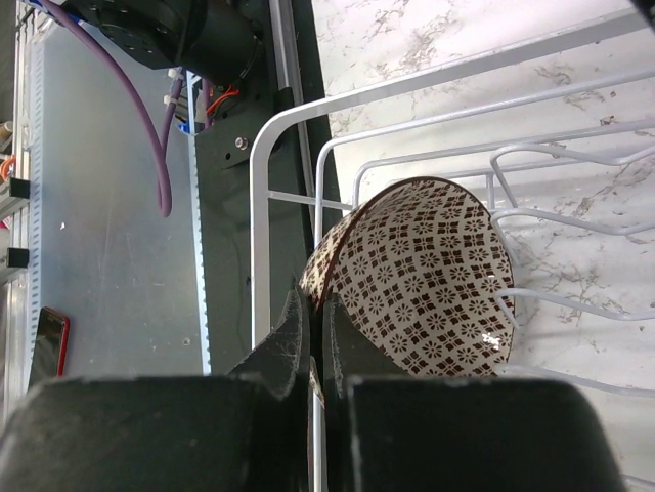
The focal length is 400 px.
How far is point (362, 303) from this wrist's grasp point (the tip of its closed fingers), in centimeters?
4.5

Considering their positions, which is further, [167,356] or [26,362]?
[26,362]

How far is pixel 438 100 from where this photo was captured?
10.10 inches

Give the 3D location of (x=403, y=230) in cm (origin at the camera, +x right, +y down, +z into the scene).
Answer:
(3.7, -0.8, 19.2)

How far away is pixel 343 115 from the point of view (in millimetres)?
299

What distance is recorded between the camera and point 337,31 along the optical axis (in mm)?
309

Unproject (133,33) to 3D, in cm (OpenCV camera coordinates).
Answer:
(-12.5, -13.8, 25.7)

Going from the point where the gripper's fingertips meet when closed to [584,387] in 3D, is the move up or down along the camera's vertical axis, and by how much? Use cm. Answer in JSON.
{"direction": "down", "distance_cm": 5.0}

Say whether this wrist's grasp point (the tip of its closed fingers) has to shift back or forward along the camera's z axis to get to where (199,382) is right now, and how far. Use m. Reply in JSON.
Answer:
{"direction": "back", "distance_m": 0.115}

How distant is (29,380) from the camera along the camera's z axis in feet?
1.78

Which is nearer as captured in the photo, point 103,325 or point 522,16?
point 522,16

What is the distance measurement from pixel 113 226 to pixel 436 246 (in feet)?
1.32

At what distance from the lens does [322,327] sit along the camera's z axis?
0.11 meters

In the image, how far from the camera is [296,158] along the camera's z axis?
318mm

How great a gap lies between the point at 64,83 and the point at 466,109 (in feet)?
1.98

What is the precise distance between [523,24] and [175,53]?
0.759 feet

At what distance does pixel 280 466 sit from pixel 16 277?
72.8 centimetres

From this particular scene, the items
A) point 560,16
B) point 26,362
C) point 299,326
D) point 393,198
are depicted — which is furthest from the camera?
point 26,362

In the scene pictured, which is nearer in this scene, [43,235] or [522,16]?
[522,16]

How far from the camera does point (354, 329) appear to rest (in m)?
0.10

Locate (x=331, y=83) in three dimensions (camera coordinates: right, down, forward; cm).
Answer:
(0.4, -12.6, 30.8)

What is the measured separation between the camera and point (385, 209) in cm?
17.3

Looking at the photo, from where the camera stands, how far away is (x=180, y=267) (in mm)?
385

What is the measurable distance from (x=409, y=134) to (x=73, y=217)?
18.44 inches

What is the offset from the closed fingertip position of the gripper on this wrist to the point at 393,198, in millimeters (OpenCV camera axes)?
(30, -41, 16)

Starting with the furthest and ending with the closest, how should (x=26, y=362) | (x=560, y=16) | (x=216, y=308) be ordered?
1. (x=26, y=362)
2. (x=216, y=308)
3. (x=560, y=16)

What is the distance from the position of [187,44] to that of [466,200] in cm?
23.6
